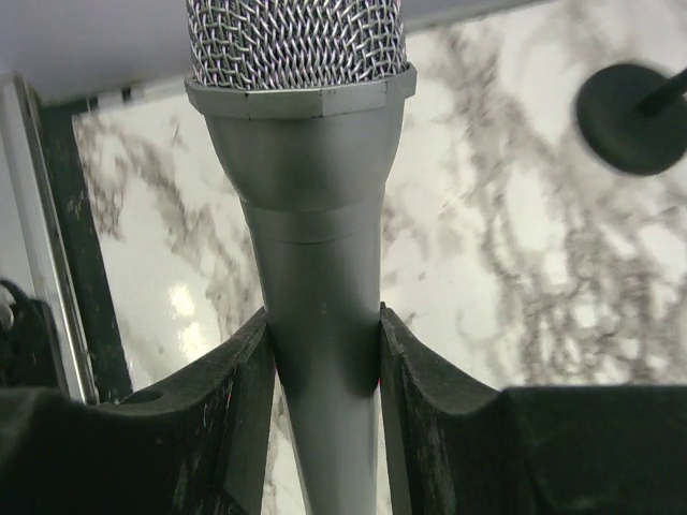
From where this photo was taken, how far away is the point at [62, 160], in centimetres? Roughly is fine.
I'd say 35 centimetres.
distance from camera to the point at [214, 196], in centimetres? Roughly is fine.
That's 35 centimetres.
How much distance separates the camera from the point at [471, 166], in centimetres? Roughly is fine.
The camera is 37 centimetres from the point at [471, 166].
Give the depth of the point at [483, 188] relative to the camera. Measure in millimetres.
I'd estimate 366 millimetres.
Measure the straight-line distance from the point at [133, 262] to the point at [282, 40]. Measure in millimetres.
My estimate is 305 millimetres.
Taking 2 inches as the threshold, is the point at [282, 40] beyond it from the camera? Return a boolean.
True
